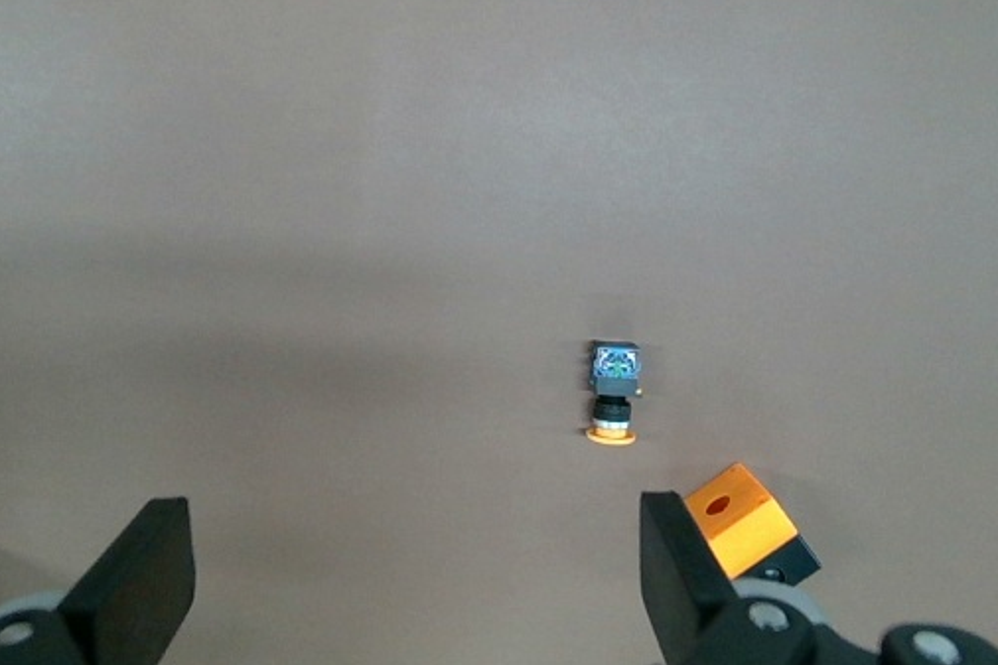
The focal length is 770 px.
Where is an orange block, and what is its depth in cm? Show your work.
Location: (744, 523)
Endpoints: (713, 480), (765, 557)
Apparent size = sqrt((765 - 713)^2 + (557 - 480)^2) = 93 px
Actual size: about 7.2 cm
Distance from the camera = focal length * actual size / apparent size = 770 * 7.2 / 93 = 59.6 cm
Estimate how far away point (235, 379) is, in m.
0.621
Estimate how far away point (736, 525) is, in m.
0.548
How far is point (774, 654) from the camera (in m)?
0.096
